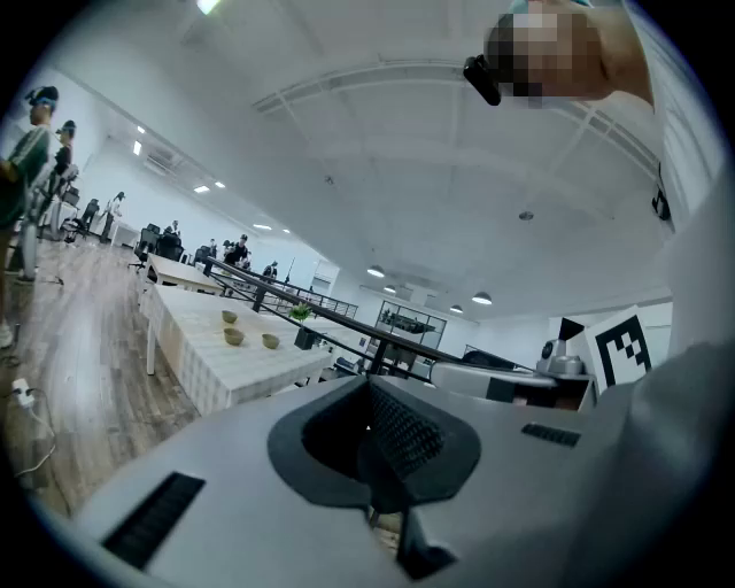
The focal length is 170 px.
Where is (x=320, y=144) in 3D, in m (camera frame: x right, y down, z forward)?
(-0.803, -2.647, 2.549)

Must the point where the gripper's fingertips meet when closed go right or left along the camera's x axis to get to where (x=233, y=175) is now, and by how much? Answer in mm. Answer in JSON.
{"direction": "left", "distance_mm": 2099}

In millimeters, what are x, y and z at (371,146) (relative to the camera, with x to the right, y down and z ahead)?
(102, -2421, 2432)

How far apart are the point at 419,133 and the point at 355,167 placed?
1345mm

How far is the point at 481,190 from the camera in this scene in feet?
8.22

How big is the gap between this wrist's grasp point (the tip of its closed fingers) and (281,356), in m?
0.95

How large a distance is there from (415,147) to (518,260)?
3609 mm

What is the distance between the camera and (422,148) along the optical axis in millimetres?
2235

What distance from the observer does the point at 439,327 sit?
7.02 m

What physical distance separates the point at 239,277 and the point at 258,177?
189.7cm

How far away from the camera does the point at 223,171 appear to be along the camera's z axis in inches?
74.76

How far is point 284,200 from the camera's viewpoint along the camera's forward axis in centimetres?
313.0

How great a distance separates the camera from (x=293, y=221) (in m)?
3.62

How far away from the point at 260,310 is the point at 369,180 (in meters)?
3.06

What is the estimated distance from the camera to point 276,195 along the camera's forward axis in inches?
115.66

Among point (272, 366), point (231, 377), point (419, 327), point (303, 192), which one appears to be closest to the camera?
point (231, 377)

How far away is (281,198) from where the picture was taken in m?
3.06

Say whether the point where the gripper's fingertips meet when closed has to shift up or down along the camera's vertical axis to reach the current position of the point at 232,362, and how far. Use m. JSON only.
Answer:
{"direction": "down", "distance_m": 0.254}

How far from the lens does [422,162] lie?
246.7cm

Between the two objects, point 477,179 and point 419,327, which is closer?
point 477,179

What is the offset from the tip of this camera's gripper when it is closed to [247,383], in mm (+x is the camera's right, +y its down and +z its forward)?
(-450, 295, 424)

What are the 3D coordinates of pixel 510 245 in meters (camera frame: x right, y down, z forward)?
(3.333, -1.039, 3.258)

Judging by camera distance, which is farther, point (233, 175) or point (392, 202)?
point (392, 202)

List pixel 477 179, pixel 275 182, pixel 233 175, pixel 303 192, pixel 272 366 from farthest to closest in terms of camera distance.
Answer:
pixel 303 192 > pixel 275 182 > pixel 477 179 > pixel 233 175 > pixel 272 366

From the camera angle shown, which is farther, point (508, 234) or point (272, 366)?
point (508, 234)

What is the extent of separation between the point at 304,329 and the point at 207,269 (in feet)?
8.12

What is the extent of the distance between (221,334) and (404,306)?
6950mm
